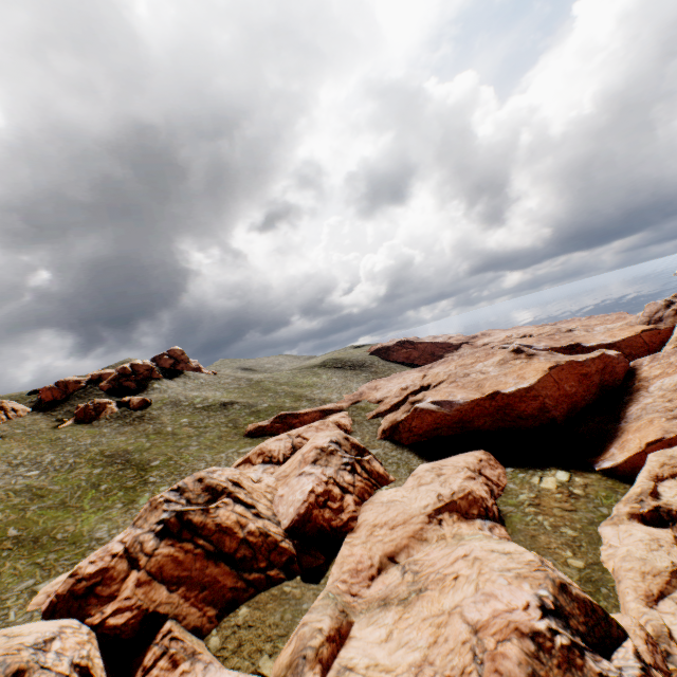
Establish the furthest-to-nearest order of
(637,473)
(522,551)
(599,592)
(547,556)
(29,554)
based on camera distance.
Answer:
(637,473) → (29,554) → (547,556) → (599,592) → (522,551)

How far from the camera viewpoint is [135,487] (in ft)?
135

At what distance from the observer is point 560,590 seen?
1841 centimetres

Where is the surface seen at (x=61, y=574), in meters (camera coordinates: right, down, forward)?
(-23.40, 20.00, 28.64)

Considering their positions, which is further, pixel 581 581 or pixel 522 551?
pixel 581 581

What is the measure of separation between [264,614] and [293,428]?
32.8 metres

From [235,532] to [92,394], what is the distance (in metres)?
57.5

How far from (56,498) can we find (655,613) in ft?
180

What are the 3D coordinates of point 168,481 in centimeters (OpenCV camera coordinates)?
(-2108, 1780, 4203)

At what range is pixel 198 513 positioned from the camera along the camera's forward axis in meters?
28.4

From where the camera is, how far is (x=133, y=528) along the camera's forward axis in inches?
1117

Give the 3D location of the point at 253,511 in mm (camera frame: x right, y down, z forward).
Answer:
(-7853, 15951, 31219)

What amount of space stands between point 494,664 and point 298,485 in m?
21.8

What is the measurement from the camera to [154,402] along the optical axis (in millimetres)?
66500

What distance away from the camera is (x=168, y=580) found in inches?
963

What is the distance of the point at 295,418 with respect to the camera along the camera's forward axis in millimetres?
57469

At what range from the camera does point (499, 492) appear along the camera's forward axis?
36406mm

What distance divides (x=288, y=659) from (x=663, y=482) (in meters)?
34.8

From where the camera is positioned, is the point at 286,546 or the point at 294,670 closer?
the point at 294,670

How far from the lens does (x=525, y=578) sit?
62.3 ft

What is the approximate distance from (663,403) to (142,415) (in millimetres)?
79074

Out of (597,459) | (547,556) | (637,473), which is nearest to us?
(547,556)

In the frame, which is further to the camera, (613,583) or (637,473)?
(637,473)
